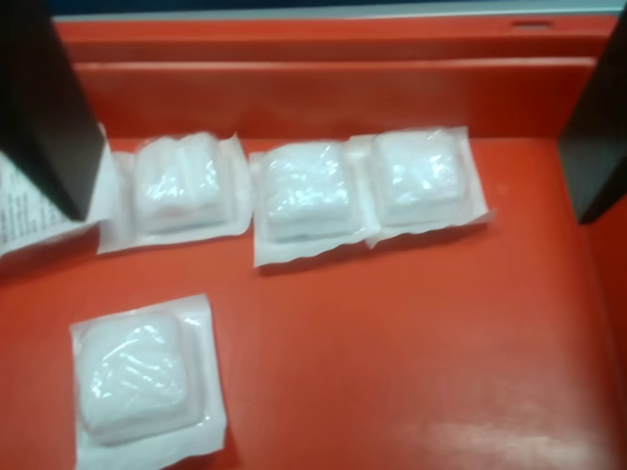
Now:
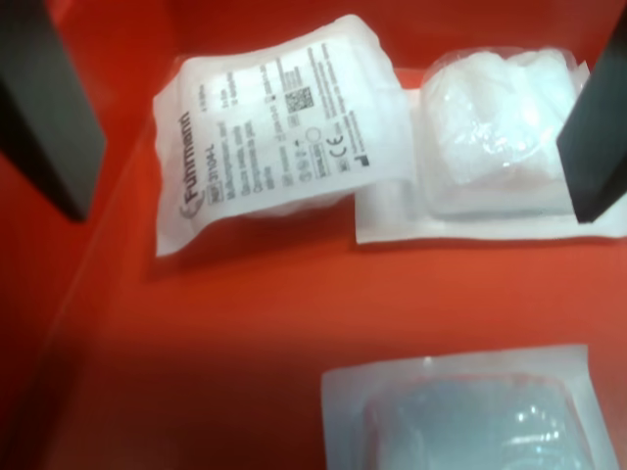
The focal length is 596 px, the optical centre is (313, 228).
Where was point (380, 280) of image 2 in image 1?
[111, 273]
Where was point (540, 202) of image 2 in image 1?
[195, 220]
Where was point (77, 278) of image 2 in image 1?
out of view
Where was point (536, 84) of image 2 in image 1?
[187, 156]
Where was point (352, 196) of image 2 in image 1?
[96, 227]
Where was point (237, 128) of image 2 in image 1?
[18, 197]
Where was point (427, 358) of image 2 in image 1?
[127, 312]
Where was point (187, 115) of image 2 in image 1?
out of view
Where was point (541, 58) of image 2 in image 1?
[194, 139]
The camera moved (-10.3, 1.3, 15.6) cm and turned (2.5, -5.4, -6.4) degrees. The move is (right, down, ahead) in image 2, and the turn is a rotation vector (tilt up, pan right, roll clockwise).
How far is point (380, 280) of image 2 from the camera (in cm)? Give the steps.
Match in image 1: (111, 273)
Lens distortion: small
Without the rotation = (111, 273) rotated by (-2.5, 5.4, 6.4) degrees = (166, 278)
Disparity in x = 166 - 380 = -214 px
Pixels from centre = 166 - 313 = -147 px
Depth = (focal length · move right - pixels from centre · move ahead) / disparity = (596 · (-10.3) - (-147) · 15.6) / (-214) = (-6138.8 - (-2293.2)) / (-214) = -3845.6 / (-214) = 18.0 cm
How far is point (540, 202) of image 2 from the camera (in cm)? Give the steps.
Match in image 1: (195, 220)
Lens distortion: small
Without the rotation = (195, 220) rotated by (-2.5, 5.4, 6.4) degrees = (253, 236)
Disparity in x = 253 - 540 = -287 px
Pixels from centre = 253 - 313 = -60 px
Depth = (focal length · move right - pixels from centre · move ahead) / disparity = (596 · (-10.3) - (-60) · 15.6) / (-287) = (-6138.8 - (-936)) / (-287) = -5202.8 / (-287) = 18.1 cm
